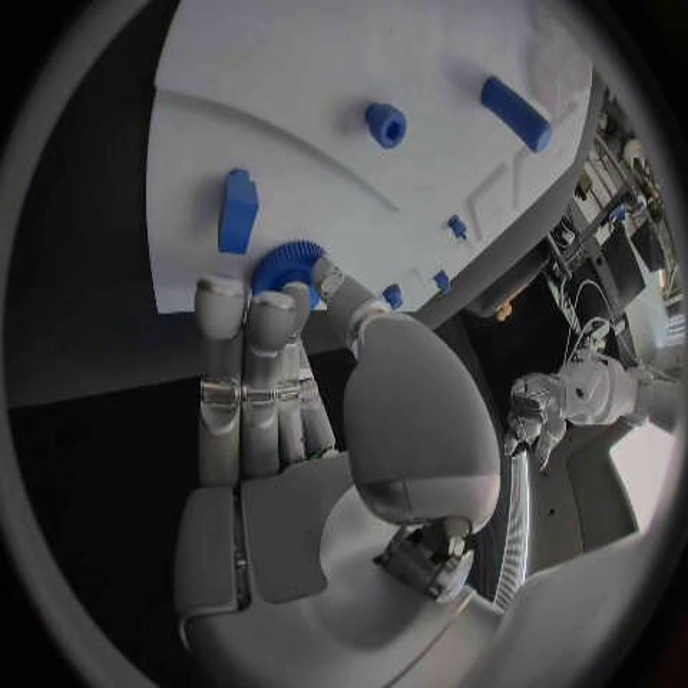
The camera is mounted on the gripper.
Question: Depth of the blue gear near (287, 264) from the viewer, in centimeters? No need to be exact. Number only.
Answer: 11

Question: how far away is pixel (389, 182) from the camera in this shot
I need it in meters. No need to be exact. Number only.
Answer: 0.09

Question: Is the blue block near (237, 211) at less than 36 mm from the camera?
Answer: No.

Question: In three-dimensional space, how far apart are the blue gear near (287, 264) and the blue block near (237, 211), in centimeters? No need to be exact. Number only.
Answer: 6

